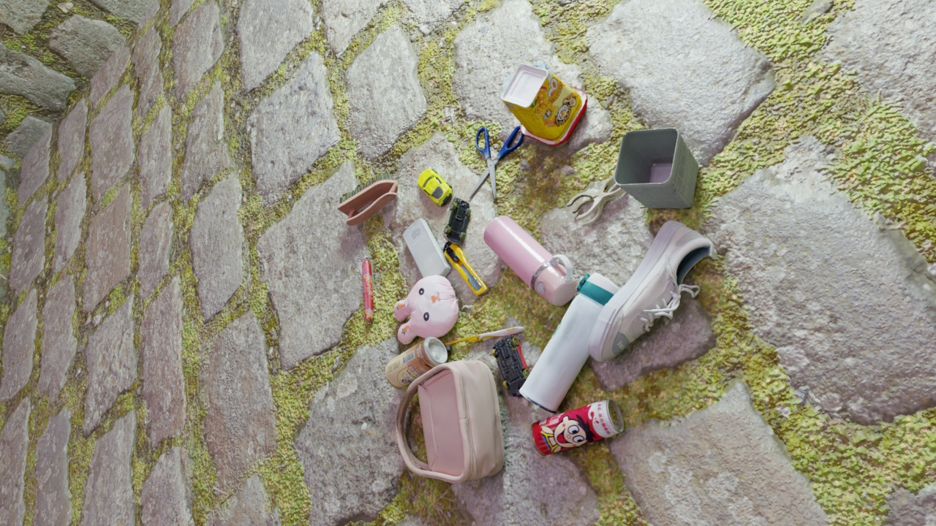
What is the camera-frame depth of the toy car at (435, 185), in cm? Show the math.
Opposite edges: (421, 172), (449, 202)
Physical size across the view ≈ 8.3 cm
Size in the image = √((449 − 421)² + (202 − 172)²) = 41 px
Focal length ≈ 670 px
Depth = focal length × physical size ÷ size in the image = 670 × 8.3 ÷ 41 = 135.6 cm
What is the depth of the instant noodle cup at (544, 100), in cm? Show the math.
Opposite edges: (505, 84), (576, 126)
Physical size across the view ≈ 14.9 cm
Size in the image = √((576 − 505)² + (126 − 84)²) = 82 px
Depth = focal length × physical size ÷ size in the image = 670 × 14.9 ÷ 82 = 121.7 cm
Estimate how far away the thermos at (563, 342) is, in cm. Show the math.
Opposite edges: (607, 277), (536, 405)
Physical size across the view ≈ 22.9 cm
Size in the image = √((607 − 536)² + (405 − 277)²) = 146 px
Depth = focal length × physical size ÷ size in the image = 670 × 22.9 ÷ 146 = 105.1 cm
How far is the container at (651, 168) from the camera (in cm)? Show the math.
Opposite edges: (616, 168), (698, 168)
Physical size across the view ≈ 12.5 cm
Size in the image = 698 − 616 = 82 px
Depth = focal length × physical size ÷ size in the image = 670 × 12.5 ÷ 82 = 102.1 cm
